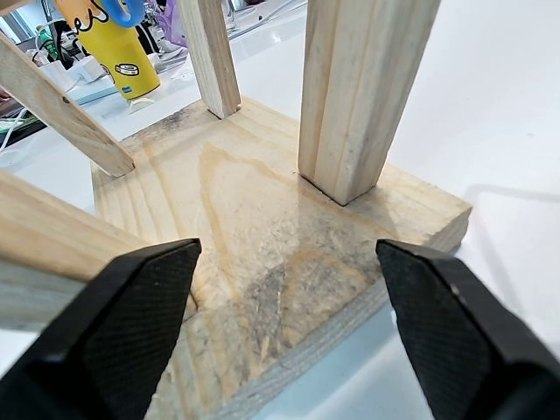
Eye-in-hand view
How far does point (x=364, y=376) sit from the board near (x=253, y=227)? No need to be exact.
0.08 m

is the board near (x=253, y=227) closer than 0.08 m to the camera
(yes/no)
no

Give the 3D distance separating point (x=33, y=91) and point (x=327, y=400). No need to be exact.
0.23 m

